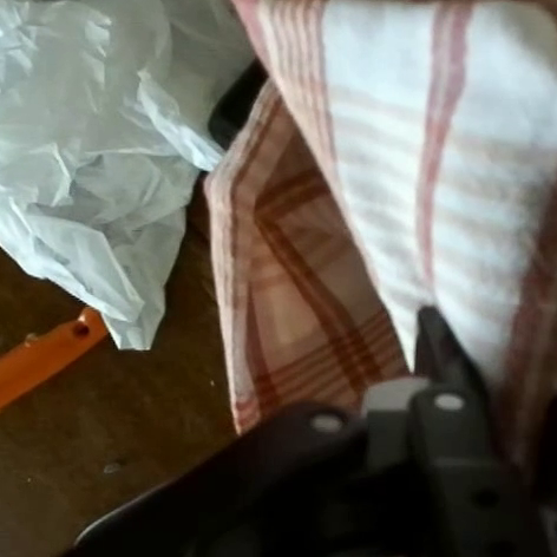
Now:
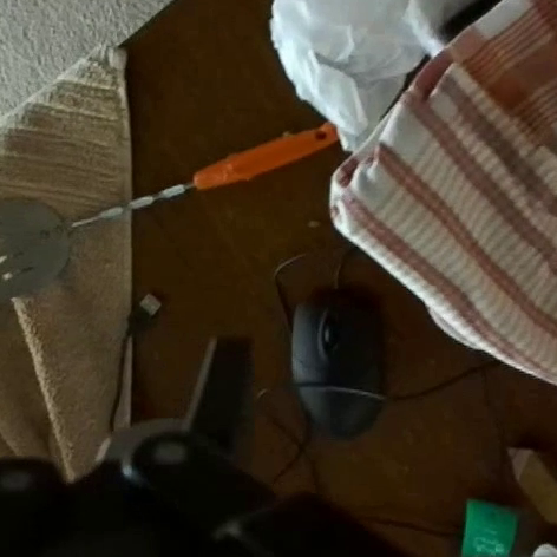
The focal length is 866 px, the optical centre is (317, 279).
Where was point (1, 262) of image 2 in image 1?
out of view
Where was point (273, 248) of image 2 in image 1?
[63, 513]
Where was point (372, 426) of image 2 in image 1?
out of view
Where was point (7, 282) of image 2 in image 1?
out of view
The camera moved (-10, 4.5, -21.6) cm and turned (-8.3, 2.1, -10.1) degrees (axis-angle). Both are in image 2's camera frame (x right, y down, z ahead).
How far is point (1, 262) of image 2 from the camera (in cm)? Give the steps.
In image 1: out of view, so can't triangulate
Estimated depth ≈ 63.1 cm
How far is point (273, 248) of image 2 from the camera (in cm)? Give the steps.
In image 1: (63, 513)
Lens distortion: small
Corrected for the turn = (63, 513) rotated by (8.3, -2.1, 10.1) degrees = (9, 335)
Parallax in x = 9 − 273 = -264 px
Pixels from centre = 9 − 317 = -308 px
Depth = (focal length × move right − pixels from centre × move ahead) ÷ parallax = (866 × (-10) − (-308) × (-21.6)) ÷ (-264) = (-8660 − 6652.8) ÷ (-264) = -15312.8 ÷ (-264) = 58.0 cm
